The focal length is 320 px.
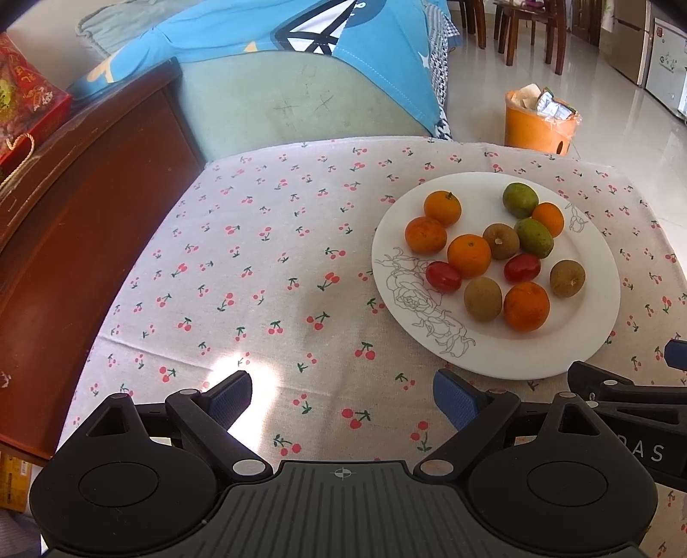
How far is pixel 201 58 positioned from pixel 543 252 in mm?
421

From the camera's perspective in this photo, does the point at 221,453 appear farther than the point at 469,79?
No

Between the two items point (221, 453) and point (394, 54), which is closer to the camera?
point (221, 453)

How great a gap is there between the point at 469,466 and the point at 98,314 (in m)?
0.35

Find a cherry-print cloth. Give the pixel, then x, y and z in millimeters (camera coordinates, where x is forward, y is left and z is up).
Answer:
(266, 266), at (270, 67, 27)

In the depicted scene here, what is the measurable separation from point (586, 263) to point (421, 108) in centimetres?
23.8

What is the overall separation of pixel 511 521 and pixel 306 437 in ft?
0.53

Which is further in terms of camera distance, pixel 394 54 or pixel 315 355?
pixel 394 54

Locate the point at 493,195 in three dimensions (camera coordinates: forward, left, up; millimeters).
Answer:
(265, -138, 95)

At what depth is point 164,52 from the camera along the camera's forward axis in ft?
0.89

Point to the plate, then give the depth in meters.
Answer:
[597,344], 0.164 meters

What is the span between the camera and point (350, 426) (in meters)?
0.19

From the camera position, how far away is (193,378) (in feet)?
0.72

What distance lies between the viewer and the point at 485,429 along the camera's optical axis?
71 millimetres

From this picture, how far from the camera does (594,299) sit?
18.6cm

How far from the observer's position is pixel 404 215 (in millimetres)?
263

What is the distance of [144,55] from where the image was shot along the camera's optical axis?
273 mm

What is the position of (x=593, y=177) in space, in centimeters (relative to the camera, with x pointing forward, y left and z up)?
(27.3, -29.1, 14.1)

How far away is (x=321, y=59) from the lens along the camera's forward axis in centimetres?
27.1
